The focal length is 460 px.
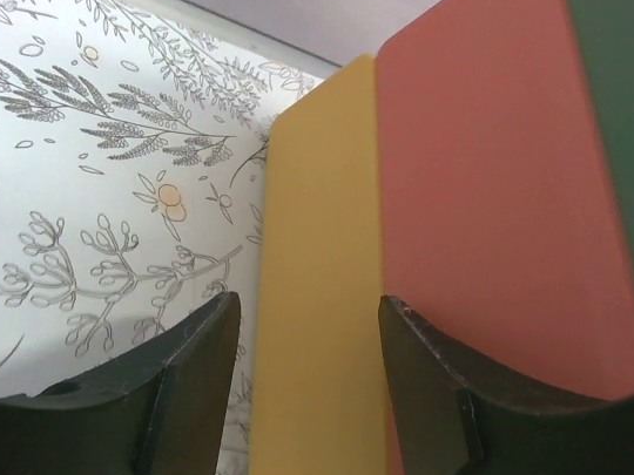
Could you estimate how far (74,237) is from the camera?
0.17m

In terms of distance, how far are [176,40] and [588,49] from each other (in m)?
0.18

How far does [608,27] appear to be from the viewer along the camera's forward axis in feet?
0.39

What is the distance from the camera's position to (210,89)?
9.26 inches

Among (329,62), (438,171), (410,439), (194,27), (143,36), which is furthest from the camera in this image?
(329,62)

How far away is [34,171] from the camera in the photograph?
0.17m

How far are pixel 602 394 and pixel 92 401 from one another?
0.336 ft

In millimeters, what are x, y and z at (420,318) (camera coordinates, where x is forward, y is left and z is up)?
(119, -27, -21)

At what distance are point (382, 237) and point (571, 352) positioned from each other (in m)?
0.07

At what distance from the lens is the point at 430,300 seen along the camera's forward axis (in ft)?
0.46

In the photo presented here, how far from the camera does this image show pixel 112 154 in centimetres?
18.8

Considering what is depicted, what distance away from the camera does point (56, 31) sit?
186mm

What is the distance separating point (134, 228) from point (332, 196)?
0.08 m

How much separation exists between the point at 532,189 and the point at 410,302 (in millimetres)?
49

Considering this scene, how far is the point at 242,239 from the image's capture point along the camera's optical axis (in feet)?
0.73

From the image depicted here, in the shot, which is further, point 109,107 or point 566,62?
point 109,107

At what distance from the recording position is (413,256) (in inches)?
5.91

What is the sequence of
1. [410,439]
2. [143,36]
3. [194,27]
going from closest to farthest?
[410,439] → [143,36] → [194,27]

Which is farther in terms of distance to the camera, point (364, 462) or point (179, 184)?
point (179, 184)

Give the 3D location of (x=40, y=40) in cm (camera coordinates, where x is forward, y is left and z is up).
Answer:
(18.0, 10.9, 7.8)

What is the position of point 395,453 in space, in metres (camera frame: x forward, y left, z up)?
(0.138, -0.024, -0.065)

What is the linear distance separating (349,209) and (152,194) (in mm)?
85

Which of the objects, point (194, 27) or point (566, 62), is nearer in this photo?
point (566, 62)
